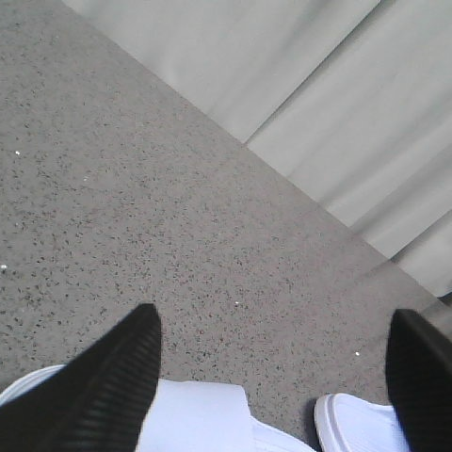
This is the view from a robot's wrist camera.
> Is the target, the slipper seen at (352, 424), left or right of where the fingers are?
Right
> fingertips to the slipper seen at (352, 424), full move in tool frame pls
6.3 centimetres to the right, 22.6 centimetres down, 19.6 centimetres forward
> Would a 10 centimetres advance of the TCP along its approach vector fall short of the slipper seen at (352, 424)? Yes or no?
Yes
